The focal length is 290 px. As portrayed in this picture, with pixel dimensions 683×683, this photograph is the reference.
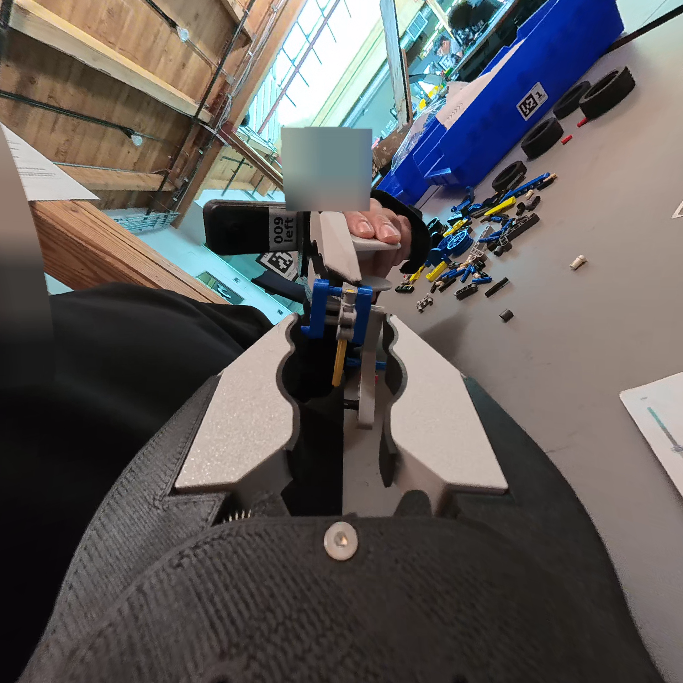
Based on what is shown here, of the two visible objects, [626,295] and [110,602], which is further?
[626,295]

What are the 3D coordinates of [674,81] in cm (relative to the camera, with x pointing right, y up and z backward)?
(30.7, 23.9, -26.4)

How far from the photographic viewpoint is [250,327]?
430mm

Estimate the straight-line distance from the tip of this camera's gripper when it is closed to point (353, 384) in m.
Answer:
0.282

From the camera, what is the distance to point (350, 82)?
192.48 inches

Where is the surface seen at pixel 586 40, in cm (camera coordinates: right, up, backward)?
(35.8, 44.0, -41.9)

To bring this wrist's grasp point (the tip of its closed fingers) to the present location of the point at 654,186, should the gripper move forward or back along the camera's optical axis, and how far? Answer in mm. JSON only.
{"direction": "forward", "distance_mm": 58}

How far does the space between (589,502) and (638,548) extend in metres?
0.021

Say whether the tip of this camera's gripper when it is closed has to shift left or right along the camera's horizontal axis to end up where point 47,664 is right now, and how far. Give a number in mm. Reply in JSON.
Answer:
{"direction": "left", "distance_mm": 41}

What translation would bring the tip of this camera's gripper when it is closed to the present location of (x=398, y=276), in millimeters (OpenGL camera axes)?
(107, 108, -389)

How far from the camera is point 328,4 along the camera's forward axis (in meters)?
4.320

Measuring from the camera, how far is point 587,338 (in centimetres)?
17.9

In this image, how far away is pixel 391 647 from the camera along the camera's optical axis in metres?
0.039

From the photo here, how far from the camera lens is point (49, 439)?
0.656ft

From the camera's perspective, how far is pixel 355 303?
148 mm

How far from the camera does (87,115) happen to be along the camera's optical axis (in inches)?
114.45

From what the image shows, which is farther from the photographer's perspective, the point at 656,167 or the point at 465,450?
the point at 656,167

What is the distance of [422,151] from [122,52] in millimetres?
3990

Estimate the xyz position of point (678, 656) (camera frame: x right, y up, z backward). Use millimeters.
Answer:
(107, -100, -91)

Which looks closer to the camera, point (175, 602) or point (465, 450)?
point (175, 602)

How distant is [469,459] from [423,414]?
1.6cm

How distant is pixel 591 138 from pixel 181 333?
1.654 ft

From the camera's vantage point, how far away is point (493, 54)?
240.9 centimetres

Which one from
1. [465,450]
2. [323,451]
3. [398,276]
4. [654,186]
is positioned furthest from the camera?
[398,276]

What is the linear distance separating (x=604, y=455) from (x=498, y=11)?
4.069 m

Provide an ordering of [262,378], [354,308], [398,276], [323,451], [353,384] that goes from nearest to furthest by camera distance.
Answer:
[262,378] < [354,308] < [323,451] < [353,384] < [398,276]

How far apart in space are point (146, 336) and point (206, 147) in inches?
207.45
